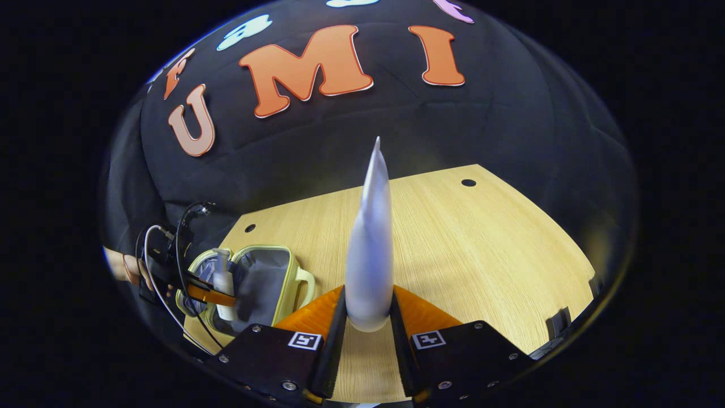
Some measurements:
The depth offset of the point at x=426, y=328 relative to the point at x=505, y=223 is -30.0 centimeters.
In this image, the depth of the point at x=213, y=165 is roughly 49.2 centimeters.
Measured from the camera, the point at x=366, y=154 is 57.9 centimeters away.
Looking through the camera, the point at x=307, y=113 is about 44.5 centimeters away.
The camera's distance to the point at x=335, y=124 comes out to 48.8 centimeters.
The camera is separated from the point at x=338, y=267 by 40.5 centimeters.
